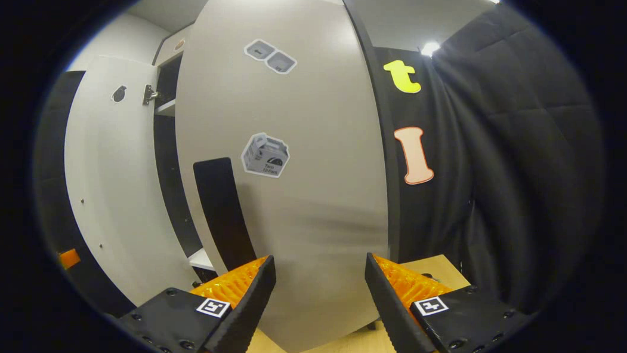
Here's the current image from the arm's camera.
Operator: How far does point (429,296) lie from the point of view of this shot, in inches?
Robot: 2.7in from the camera.
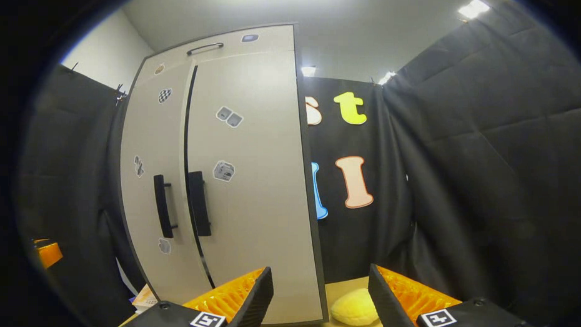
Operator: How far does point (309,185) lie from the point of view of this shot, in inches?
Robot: 15.4in from the camera.
